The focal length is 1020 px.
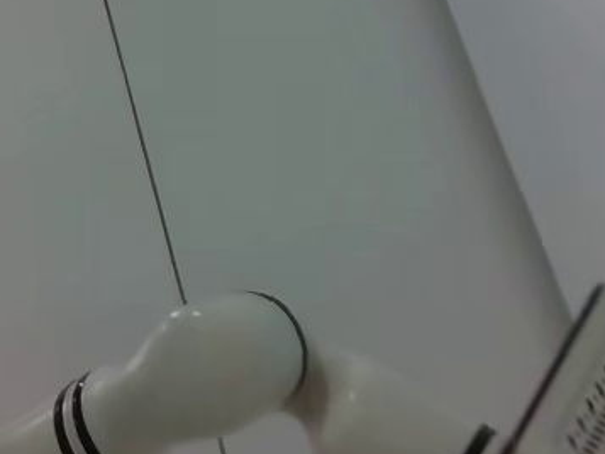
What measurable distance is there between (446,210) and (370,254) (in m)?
0.103

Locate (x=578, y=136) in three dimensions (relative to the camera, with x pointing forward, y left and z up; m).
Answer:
(1.016, -0.266, 0.089)

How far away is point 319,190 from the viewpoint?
108.6cm

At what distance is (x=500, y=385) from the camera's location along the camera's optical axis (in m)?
1.064

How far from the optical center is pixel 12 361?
954 mm

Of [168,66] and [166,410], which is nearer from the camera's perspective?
[166,410]

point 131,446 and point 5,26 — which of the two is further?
point 5,26

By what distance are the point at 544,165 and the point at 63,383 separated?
0.527 metres

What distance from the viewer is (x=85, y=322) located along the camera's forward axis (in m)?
0.983

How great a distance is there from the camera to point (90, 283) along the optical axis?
0.996 m

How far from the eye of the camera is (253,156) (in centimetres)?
108.1

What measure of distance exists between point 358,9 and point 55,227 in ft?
1.416

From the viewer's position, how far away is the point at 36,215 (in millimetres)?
1004

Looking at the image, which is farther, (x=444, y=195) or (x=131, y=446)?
(x=444, y=195)

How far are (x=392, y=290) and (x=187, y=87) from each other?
305 mm

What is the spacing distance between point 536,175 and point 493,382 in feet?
0.713

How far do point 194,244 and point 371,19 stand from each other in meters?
0.346

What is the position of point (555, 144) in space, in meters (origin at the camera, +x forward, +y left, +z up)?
(1.051, -0.252, 0.083)

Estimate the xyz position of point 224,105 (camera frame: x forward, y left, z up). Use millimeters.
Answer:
(1092, 83, 130)

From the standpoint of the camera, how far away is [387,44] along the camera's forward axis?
1164 mm

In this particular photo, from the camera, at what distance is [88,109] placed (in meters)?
1.053
